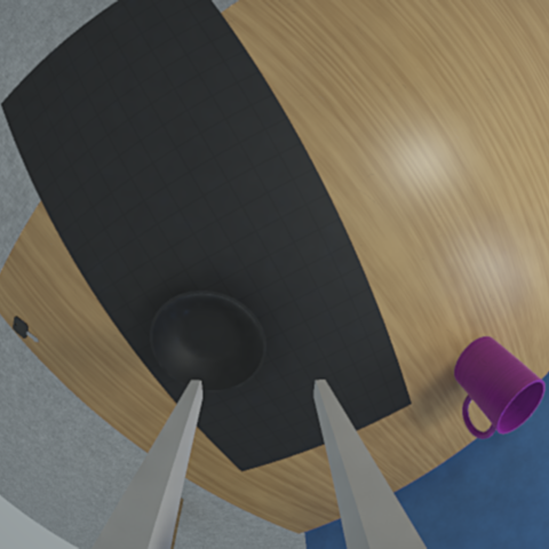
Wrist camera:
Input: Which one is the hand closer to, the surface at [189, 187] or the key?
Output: surface at [189, 187]
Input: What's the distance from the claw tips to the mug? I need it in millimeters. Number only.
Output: 286
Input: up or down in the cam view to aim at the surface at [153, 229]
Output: up
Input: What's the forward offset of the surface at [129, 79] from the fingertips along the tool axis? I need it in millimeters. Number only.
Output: 136
